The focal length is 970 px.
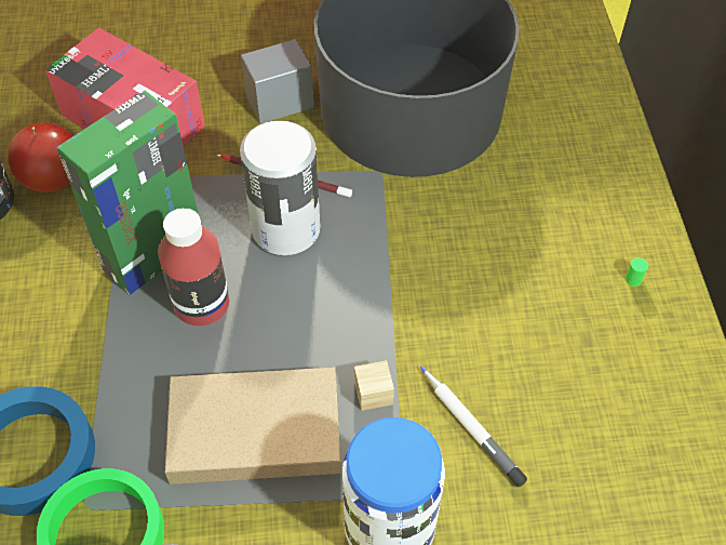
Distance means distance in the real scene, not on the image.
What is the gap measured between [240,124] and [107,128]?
25.3 cm

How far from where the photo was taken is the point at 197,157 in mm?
1004

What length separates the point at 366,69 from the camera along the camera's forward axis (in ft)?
3.516

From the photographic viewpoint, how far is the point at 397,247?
0.940 meters

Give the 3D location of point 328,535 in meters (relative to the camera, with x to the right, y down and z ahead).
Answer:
(-0.027, 0.210, 0.778)

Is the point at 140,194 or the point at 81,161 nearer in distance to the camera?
the point at 81,161

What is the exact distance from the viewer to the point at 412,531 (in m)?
0.695

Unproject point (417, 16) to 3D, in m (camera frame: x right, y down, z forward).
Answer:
(0.060, -0.279, 1.063)

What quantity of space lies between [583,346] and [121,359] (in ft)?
1.357

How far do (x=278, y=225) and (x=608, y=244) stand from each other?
320 mm

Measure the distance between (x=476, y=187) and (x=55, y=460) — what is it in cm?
47.3

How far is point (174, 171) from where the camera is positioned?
2.772 feet

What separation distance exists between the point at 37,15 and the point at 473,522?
760 mm

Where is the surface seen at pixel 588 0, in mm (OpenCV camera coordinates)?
(265, -320, 1145)

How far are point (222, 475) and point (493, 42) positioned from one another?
0.531 m

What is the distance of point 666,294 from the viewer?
35.79 inches

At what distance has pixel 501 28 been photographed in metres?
0.997

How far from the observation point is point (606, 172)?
0.994 metres

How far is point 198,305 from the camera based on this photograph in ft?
2.821
